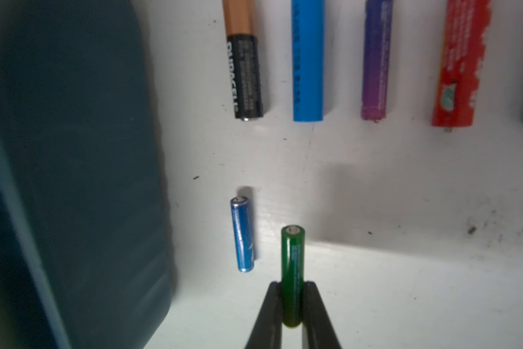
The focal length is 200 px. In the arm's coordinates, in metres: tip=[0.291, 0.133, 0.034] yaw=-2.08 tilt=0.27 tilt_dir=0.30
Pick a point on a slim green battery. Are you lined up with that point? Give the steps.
Slim green battery: at (292, 258)
Going straight down, the gripper lands at: (287, 293)
Gap right in the image ≈ 0.003 m
Gap up in the image ≈ 0.022 m
Image right, in the arm's axes = (cos(yaw), sin(yaw)) = (cos(-2.08), sin(-2.08)) = (-0.487, -0.873)
Image up, in the arm's axes = (-sin(yaw), cos(yaw)) = (0.873, -0.487)
Move = gap right × image right + gap up × image up = 0.003 × (-0.487, -0.873) + 0.022 × (0.873, -0.487) = (0.018, -0.013) m
Goal = tip + move = (0.291, 0.133) + (0.018, -0.013) = (0.309, 0.120) m
Length of the move = √(0.018² + (-0.013)²) = 0.022 m
Lined up (within 0.02 m)? 0.022 ≥ 0.02, so no
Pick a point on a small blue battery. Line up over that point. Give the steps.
Small blue battery: at (243, 236)
Going straight down, the gripper lands at: (287, 293)
Gap right in the image ≈ -0.030 m
Gap up in the image ≈ 0.013 m
Image right, in the arm's axes = (cos(yaw), sin(yaw)) = (cos(-2.08), sin(-2.08)) = (-0.487, -0.873)
Image up, in the arm's axes = (-sin(yaw), cos(yaw)) = (0.873, -0.487)
Move = gap right × image right + gap up × image up = -0.030 × (-0.487, -0.873) + 0.013 × (0.873, -0.487) = (0.026, 0.020) m
Goal = tip + move = (0.291, 0.133) + (0.026, 0.020) = (0.317, 0.153) m
Length of the move = √(0.026² + 0.020²) = 0.033 m
Lined up before the move (within 0.02 m)? 0.033 ≥ 0.02, so no
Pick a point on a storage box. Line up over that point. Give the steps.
Storage box: at (78, 155)
Going straight down, the gripper lands at: (287, 293)
Gap right in the image ≈ -0.078 m
Gap up in the image ≈ 0.061 m
Image right, in the arm's axes = (cos(yaw), sin(yaw)) = (cos(-2.08), sin(-2.08)) = (-0.487, -0.873)
Image up, in the arm's axes = (-sin(yaw), cos(yaw)) = (0.873, -0.487)
Move = gap right × image right + gap up × image up = -0.078 × (-0.487, -0.873) + 0.061 × (0.873, -0.487) = (0.091, 0.038) m
Goal = tip + move = (0.291, 0.133) + (0.091, 0.038) = (0.382, 0.171) m
Length of the move = √(0.091² + 0.038²) = 0.099 m
Lined up before the move (within 0.02 m)? 0.099 ≥ 0.02, so no
